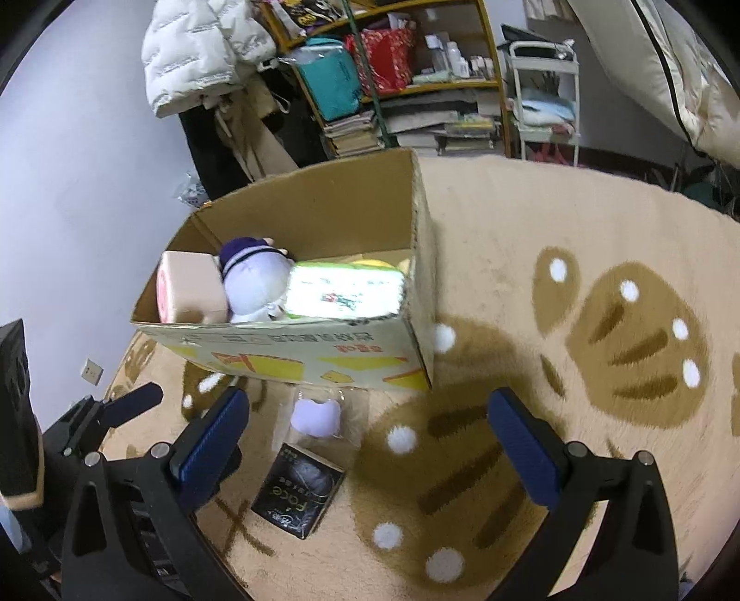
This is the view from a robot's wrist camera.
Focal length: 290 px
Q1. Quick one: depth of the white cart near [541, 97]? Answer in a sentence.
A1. From the viewpoint of this photo, the white cart near [541, 97] is 59 cm away.

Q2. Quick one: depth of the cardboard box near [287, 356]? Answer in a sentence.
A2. From the viewpoint of this photo, the cardboard box near [287, 356] is 17 cm away.

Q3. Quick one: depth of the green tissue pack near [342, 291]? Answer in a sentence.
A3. From the viewpoint of this photo, the green tissue pack near [342, 291] is 13 cm away.

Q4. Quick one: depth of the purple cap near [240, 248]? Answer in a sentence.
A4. From the viewpoint of this photo, the purple cap near [240, 248] is 24 cm away.

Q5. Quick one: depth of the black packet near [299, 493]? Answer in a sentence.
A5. From the viewpoint of this photo, the black packet near [299, 493] is 16 cm away.

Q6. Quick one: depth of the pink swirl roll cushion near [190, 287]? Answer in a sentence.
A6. From the viewpoint of this photo, the pink swirl roll cushion near [190, 287] is 19 cm away.

